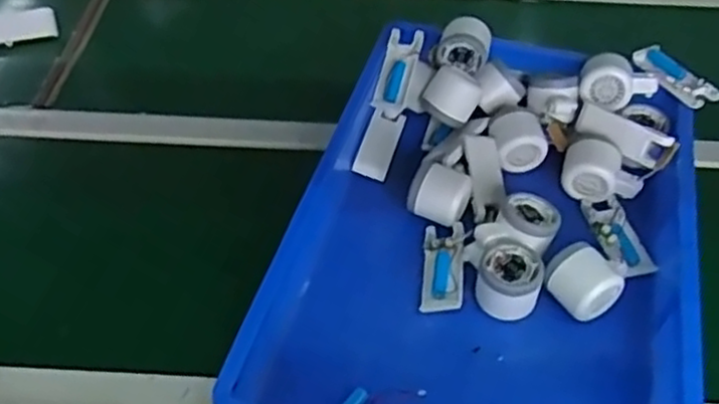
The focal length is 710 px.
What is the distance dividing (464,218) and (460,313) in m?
0.116

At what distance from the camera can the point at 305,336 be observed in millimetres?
653

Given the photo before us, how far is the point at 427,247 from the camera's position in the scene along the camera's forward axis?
2.361 feet

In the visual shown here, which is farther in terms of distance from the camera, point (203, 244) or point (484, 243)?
point (203, 244)

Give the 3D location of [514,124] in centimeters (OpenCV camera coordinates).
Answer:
(17.6, -8.8, 80.4)

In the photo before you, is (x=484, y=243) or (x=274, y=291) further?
(x=484, y=243)

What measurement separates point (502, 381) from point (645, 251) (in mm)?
216

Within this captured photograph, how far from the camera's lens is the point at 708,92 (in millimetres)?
783

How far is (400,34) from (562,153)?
23.5 cm

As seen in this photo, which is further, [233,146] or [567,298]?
[233,146]

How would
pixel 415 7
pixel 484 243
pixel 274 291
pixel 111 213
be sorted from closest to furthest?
pixel 274 291, pixel 484 243, pixel 111 213, pixel 415 7

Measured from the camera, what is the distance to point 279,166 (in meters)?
0.828

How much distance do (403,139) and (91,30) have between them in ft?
1.613

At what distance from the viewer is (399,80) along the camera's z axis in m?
0.822

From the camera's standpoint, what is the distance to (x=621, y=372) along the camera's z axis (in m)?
0.636

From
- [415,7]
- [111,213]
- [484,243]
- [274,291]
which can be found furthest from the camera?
[415,7]

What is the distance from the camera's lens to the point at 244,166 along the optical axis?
2.695ft

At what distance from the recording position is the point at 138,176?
0.803 meters

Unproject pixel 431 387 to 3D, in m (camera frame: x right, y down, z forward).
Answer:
(0.064, 0.164, 0.626)

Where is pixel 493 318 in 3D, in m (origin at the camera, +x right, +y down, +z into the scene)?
(0.126, 0.109, 0.668)

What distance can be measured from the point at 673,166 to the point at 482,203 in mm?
200

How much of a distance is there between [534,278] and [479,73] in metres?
0.284

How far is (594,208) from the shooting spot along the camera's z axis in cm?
76.3
